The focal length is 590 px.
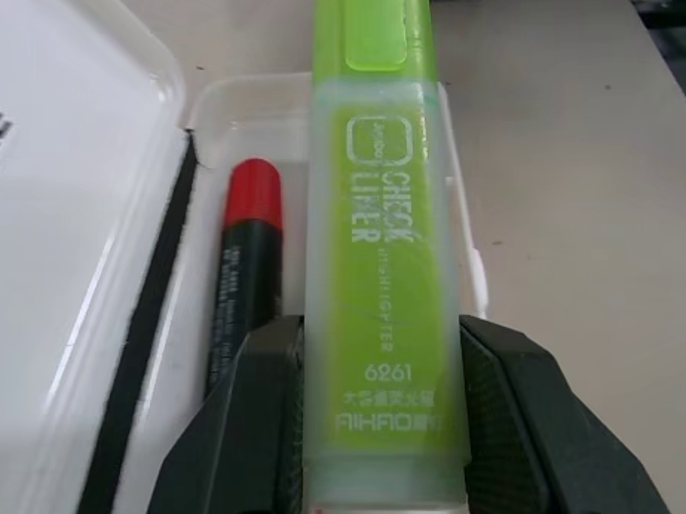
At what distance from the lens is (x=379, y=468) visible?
0.08m

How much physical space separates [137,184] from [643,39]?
21.2cm

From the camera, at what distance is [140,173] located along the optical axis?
0.18 m

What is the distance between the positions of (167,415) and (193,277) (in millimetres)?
42

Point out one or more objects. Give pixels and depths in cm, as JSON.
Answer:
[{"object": "red marker", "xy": [247, 259], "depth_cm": 15.4}]

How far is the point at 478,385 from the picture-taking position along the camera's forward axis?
0.08 m

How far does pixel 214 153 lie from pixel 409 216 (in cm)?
12.1

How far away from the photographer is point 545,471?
60 mm

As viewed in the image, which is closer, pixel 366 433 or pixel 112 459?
pixel 366 433

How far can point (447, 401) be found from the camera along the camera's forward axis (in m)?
0.08

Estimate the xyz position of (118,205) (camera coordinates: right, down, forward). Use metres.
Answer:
(-0.064, -0.014, 0.166)

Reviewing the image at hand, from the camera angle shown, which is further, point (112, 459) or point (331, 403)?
point (112, 459)

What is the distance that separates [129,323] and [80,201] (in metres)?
0.04

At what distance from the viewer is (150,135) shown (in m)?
0.19

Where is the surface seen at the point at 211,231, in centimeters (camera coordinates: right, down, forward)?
(-3.9, -0.8, 17.5)

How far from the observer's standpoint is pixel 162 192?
0.18 metres

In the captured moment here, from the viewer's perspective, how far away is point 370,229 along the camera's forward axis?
9.4 cm

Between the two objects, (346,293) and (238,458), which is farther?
(346,293)
